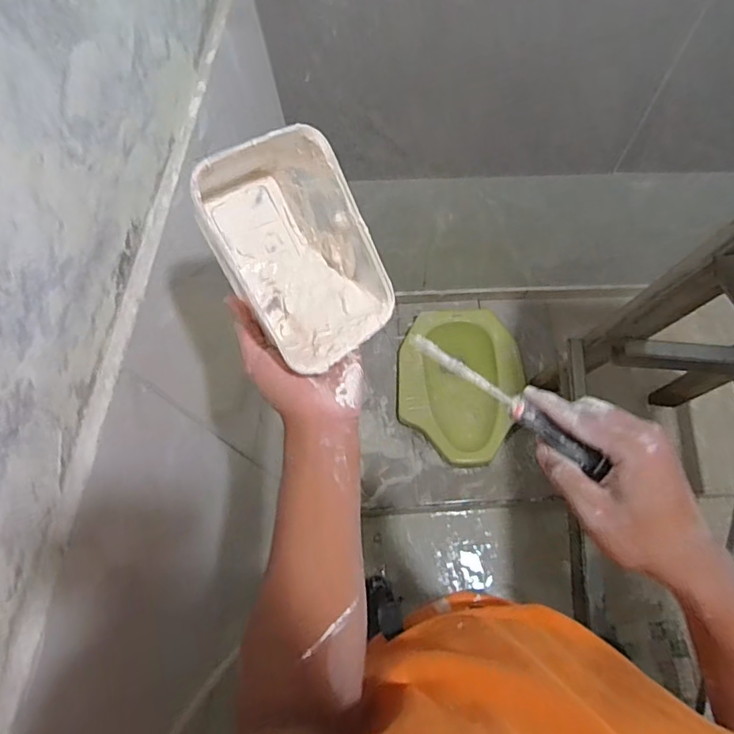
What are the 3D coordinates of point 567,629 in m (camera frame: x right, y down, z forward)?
(0.177, 0.228, 0.467)

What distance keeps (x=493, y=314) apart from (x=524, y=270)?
15.7 cm

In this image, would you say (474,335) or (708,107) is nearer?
(708,107)

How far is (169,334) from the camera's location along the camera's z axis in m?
0.58

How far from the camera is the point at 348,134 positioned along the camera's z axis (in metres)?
0.98

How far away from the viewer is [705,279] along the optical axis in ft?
2.13

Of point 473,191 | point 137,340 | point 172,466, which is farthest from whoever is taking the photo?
point 473,191

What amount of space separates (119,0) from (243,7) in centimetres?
31.8

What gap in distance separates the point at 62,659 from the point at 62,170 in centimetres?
39.1

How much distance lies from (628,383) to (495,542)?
60.0 cm

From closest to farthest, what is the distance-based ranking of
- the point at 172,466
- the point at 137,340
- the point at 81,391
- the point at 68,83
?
the point at 68,83 → the point at 81,391 → the point at 137,340 → the point at 172,466

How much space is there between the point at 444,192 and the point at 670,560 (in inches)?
39.15

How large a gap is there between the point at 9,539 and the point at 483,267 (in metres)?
1.26

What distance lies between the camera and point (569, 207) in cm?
122.3

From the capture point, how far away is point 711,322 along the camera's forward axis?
1469 mm

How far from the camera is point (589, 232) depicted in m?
1.31

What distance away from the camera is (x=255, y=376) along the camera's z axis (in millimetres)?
430

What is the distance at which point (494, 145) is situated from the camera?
1.03 metres

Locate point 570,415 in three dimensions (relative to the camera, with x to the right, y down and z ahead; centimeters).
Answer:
(14.9, 3.4, 37.5)

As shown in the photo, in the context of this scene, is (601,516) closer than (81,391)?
Yes

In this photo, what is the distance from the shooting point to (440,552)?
1.43 m

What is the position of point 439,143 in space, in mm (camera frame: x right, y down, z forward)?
(150, -461, 1033)
